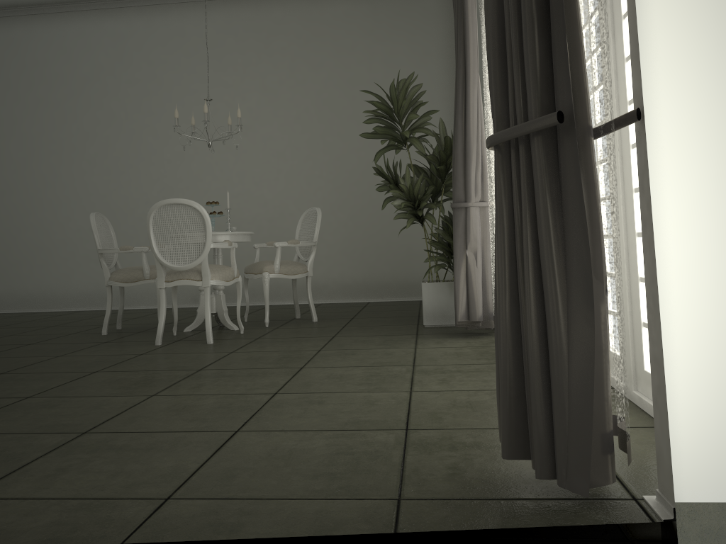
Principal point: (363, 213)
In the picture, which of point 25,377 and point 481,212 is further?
point 481,212

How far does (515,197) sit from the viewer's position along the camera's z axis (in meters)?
1.70

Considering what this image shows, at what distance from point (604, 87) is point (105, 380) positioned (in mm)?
2880

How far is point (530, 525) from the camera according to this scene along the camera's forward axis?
1.43 meters

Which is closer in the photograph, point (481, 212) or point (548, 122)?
point (548, 122)

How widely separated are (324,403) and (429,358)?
110cm

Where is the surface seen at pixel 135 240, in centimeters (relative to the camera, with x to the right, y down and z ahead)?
(-290, 35, 795)

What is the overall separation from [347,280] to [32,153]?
14.6ft

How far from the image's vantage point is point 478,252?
14.4 feet

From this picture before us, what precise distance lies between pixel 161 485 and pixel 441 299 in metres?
3.47

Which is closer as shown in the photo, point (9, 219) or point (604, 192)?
point (604, 192)

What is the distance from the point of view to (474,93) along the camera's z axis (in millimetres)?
4006

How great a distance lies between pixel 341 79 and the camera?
25.6 ft

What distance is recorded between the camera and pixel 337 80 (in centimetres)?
780

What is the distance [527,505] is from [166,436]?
4.32 feet

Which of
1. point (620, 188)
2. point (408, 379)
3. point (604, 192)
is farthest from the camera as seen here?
point (408, 379)

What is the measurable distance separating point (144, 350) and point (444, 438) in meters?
2.85

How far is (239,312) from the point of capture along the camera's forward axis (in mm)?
5017

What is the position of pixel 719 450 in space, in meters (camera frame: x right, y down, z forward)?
(0.87, 0.58, 1.52)

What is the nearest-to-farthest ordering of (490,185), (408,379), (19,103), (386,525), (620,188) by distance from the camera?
(386,525) → (620,188) → (408,379) → (490,185) → (19,103)

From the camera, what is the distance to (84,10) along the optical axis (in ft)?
26.8

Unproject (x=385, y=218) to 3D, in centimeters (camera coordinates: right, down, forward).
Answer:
(27, 7, 765)

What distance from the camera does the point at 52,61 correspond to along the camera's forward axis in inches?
323
